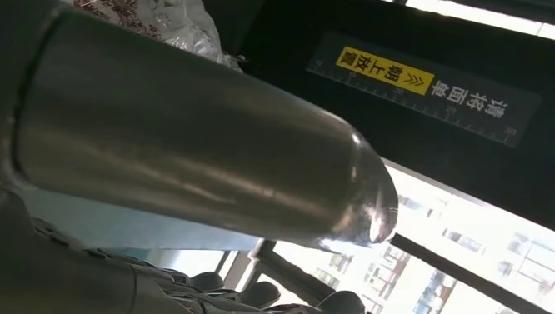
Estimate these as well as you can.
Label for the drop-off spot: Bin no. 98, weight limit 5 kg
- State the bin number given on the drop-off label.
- Bin no. 98
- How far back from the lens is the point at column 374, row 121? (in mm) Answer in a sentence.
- The image puts the point at column 374, row 121 at a depth of 341 mm.
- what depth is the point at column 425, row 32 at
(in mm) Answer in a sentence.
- In camera coordinates, the point at column 425, row 32 has a depth of 341 mm.
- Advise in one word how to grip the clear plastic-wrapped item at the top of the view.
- Gently
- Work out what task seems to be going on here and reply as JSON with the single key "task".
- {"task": "handling packages so their shipping labels face up"}
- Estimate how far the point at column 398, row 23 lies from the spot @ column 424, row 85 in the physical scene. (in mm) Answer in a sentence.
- The real-world distance between the spot @ column 424, row 85 and the point at column 398, row 23 is approximately 68 mm.
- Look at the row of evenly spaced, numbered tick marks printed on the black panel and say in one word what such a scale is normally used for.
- Measuring
